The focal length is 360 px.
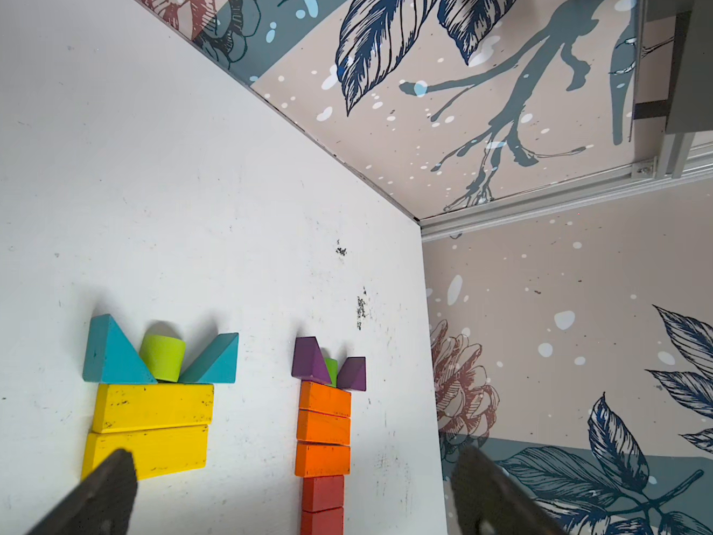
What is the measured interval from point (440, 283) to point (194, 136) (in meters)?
0.667

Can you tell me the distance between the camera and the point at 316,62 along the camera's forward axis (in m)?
0.441

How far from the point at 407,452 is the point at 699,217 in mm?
588

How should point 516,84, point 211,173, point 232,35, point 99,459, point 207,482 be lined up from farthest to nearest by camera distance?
point 516,84 → point 232,35 → point 211,173 → point 207,482 → point 99,459

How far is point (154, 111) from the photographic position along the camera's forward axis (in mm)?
300

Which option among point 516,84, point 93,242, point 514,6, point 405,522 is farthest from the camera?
point 405,522

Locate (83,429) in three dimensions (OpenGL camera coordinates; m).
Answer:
(-0.182, -0.102, -0.217)

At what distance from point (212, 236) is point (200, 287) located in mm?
51

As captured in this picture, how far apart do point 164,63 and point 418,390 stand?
631 millimetres

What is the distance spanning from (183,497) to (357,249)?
400 millimetres

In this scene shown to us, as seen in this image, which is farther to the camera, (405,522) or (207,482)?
(405,522)

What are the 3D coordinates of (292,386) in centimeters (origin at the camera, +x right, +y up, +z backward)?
(-7.5, -12.5, -40.6)

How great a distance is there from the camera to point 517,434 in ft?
2.437

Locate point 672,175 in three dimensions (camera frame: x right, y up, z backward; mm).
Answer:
(507, 143, -693)

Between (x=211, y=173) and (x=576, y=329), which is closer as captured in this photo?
(x=211, y=173)

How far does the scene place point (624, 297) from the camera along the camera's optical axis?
706 millimetres

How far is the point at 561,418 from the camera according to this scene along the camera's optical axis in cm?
71.2

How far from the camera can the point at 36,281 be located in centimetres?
20.3

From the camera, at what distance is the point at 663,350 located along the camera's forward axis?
26.13 inches

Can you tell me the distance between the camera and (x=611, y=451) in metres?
0.666

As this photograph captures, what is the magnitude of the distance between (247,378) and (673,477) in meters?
0.649

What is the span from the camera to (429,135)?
614 mm

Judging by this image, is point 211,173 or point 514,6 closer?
point 211,173
